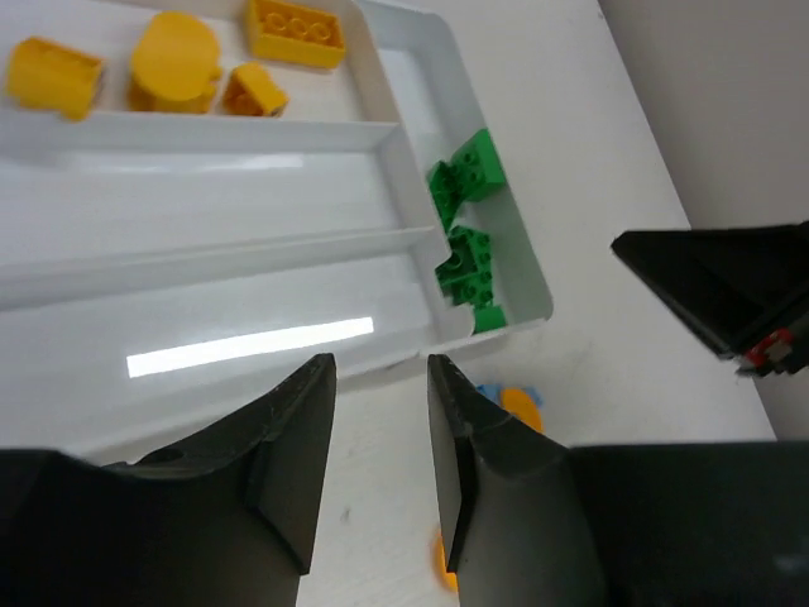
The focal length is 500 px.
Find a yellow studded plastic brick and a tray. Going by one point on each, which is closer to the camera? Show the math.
Yellow studded plastic brick: at (285, 32), depth ~ 33.8 cm
Tray: at (175, 243), depth ~ 27.3 cm
Compare the depths: 27.3 < 33.8
Closer: tray
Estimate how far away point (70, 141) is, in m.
0.251
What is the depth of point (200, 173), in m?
0.293
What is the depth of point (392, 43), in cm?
41.3
